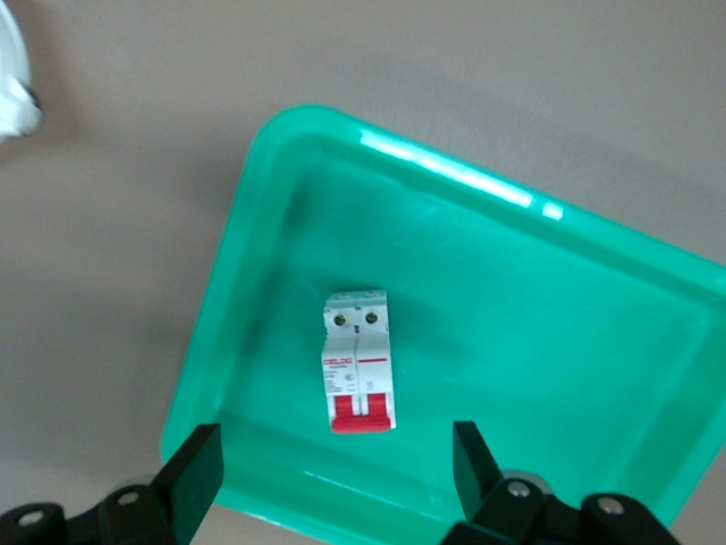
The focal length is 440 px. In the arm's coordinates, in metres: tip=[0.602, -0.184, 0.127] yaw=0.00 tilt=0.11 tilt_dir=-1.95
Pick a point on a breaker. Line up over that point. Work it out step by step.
Breaker: at (360, 362)
Going straight down, the gripper lands at: (348, 361)
Error right in the picture ≈ 0.006 m
Error up in the picture ≈ -0.001 m
Picture right, in the arm's axes = (cos(yaw), sin(yaw)) = (cos(0.00), sin(0.00)) = (1.000, 0.000)
Picture up, in the arm's axes = (-sin(yaw), cos(yaw)) = (0.000, 1.000)
Move = error right * picture right + error up * picture up = 0.006 * (1.000, 0.000) + (-0.001) * (0.000, 1.000) = (0.006, -0.001) m
Target = tip + move = (0.602, -0.184) + (0.006, -0.001) = (0.608, -0.185) m
Distance to move = sqrt(0.006^2 + (-0.001)^2) = 0.006 m
Already lined up (within 0.02 m)? 0.006 < 0.02, so yes
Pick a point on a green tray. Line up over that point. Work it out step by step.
Green tray: at (545, 342)
Going straight down, the gripper lands at: (348, 361)
Error right in the picture ≈ 0.126 m
Error up in the picture ≈ -0.014 m, ignoring height (the point only appears above the landing spot because of the viewpoint)
Picture right, in the arm's axes = (cos(yaw), sin(yaw)) = (cos(0.00), sin(0.00)) = (1.000, 0.000)
Picture up, in the arm's axes = (-sin(yaw), cos(yaw)) = (0.000, 1.000)
Move = error right * picture right + error up * picture up = 0.126 * (1.000, 0.000) + (-0.014) * (0.000, 1.000) = (0.126, -0.014) m
Target = tip + move = (0.602, -0.184) + (0.126, -0.014) = (0.728, -0.198) m
Distance to move = sqrt(0.126^2 + (-0.014)^2) = 0.127 m
Already lined up (within 0.02 m)? 0.127 >= 0.02, so no
